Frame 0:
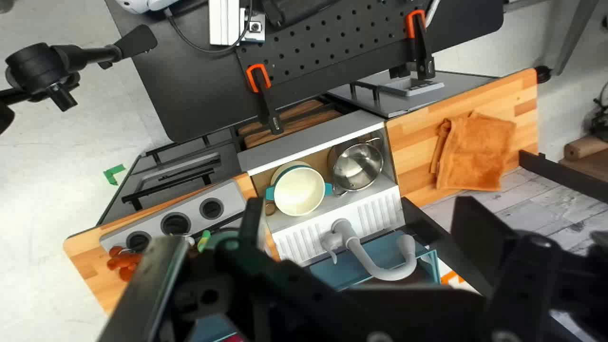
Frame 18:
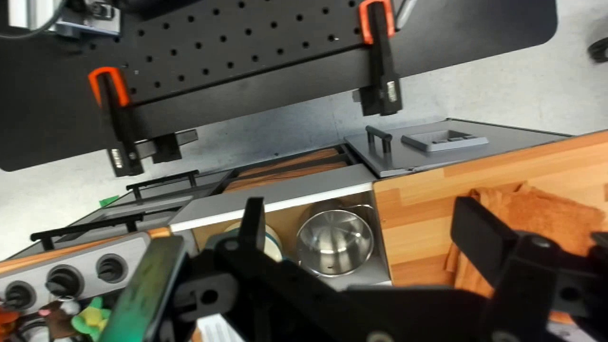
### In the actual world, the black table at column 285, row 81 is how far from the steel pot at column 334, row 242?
34.2cm

